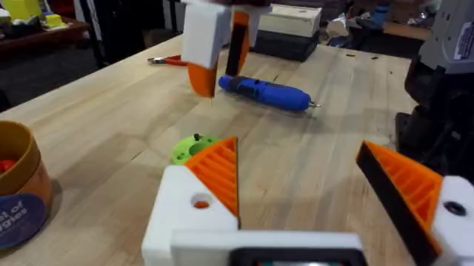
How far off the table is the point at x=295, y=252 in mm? 208 mm.
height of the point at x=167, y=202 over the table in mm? 202 mm.
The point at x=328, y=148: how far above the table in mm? 0 mm.
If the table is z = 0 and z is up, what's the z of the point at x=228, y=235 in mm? 212 mm.
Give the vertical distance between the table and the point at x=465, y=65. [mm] 167 mm.
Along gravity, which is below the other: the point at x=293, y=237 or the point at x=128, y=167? The point at x=128, y=167.
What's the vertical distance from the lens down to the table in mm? 285 mm.
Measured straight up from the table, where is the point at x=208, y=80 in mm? 146 mm.
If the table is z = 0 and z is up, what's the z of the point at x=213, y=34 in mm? 206 mm.
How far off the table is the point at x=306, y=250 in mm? 209 mm.
